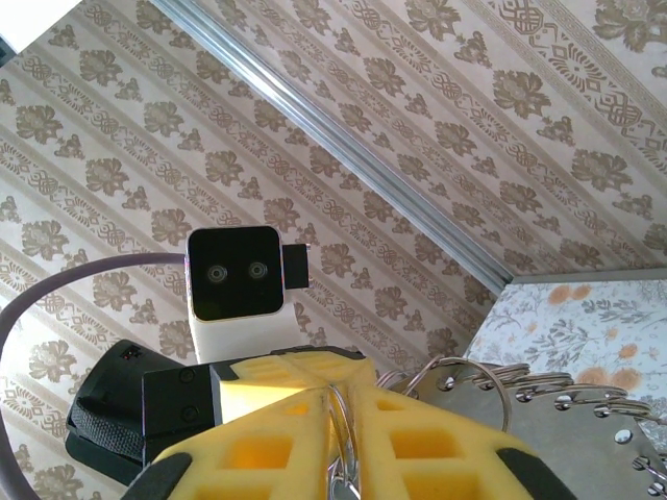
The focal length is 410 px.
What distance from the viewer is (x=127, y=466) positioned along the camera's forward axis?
0.220 metres

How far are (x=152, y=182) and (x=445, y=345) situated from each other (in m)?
0.634

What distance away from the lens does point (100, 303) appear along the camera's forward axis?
0.674 metres

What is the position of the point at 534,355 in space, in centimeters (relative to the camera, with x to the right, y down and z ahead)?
(29.3, 15.7, 60.0)

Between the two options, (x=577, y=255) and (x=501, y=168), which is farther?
(x=577, y=255)

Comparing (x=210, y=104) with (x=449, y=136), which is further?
(x=210, y=104)

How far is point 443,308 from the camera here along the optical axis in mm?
823

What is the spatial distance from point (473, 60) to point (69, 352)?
732 millimetres

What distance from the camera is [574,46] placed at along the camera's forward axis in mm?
379

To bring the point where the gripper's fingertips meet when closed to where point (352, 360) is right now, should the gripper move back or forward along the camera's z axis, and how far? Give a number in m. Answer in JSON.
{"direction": "forward", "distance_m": 0.047}

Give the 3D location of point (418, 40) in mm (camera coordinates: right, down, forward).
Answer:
(99, -254, 489)

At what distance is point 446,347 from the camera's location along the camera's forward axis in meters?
0.817

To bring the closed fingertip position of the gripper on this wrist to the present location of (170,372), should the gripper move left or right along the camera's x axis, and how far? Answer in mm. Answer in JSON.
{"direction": "left", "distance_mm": 68}

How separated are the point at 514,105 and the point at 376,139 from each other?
290 mm

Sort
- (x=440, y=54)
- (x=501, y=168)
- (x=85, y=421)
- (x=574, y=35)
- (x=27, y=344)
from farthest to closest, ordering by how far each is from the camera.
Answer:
(x=27, y=344), (x=501, y=168), (x=440, y=54), (x=574, y=35), (x=85, y=421)

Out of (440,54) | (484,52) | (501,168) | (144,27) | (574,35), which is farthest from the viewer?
(144,27)

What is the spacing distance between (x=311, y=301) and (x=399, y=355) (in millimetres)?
205

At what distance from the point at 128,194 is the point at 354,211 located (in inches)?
16.08

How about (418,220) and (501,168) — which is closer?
(501,168)

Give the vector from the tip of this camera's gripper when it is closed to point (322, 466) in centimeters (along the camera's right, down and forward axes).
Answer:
(-0.3, -0.1, -2.8)

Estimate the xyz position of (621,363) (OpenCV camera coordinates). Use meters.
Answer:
(0.334, 0.133, 0.471)

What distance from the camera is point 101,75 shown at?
0.707m

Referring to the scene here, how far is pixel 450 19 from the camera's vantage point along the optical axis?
437 mm

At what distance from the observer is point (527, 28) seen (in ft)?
1.291

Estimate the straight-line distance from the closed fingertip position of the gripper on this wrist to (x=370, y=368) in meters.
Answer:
0.041

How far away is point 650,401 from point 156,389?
482 millimetres

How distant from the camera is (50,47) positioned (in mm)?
689
